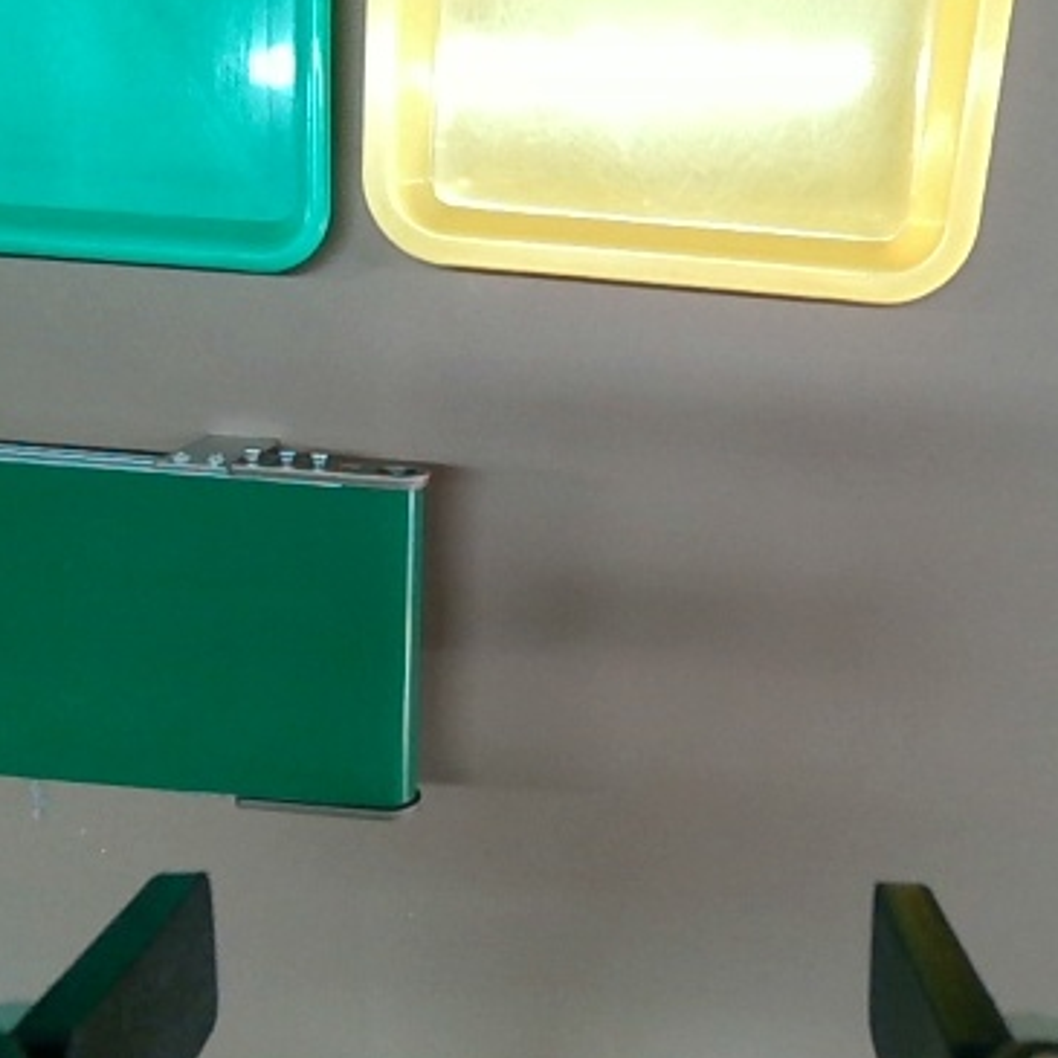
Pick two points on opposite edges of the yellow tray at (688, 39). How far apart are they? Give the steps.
True size ≈ 26.6 cm
Opposite edges: (370, 34), (1002, 52)
Apparent size = √((1002 − 370)² + (52 − 34)²) = 632 px
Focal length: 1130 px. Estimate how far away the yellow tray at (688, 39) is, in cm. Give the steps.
Distance = focal length × true size / apparent size = 1130 × 26.6 / 632 = 47.6 cm
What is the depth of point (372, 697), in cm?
49.7
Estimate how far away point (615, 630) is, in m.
0.558
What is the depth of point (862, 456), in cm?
53.3
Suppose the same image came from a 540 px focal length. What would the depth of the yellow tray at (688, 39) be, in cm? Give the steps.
Distance = focal length × true size / apparent size = 540 × 26.6 / 632 = 22.7 cm
